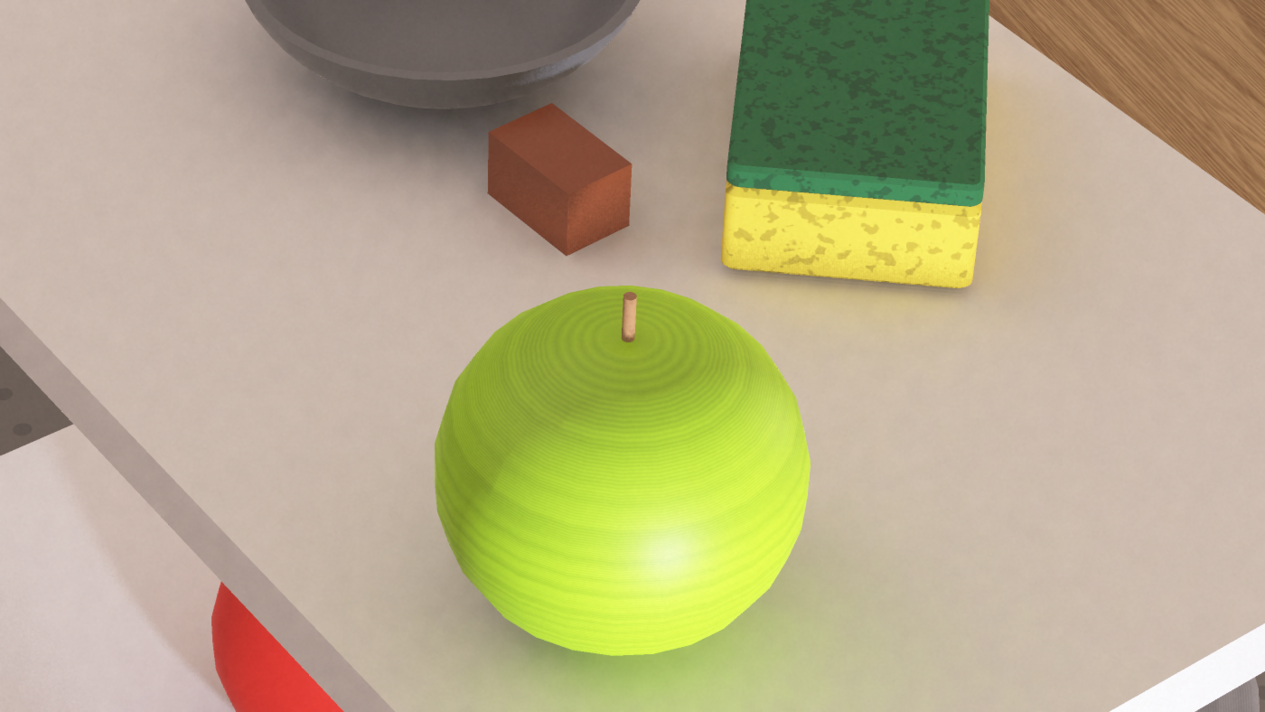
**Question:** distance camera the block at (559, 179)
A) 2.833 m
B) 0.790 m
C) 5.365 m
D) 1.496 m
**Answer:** B

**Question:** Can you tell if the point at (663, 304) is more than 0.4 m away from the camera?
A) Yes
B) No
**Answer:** A

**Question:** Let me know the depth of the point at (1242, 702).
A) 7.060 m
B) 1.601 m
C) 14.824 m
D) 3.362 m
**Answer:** B

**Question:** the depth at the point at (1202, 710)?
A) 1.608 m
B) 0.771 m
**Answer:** A

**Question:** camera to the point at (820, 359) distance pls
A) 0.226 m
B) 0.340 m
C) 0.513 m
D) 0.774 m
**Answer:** D

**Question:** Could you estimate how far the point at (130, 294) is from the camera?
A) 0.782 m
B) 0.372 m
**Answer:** A

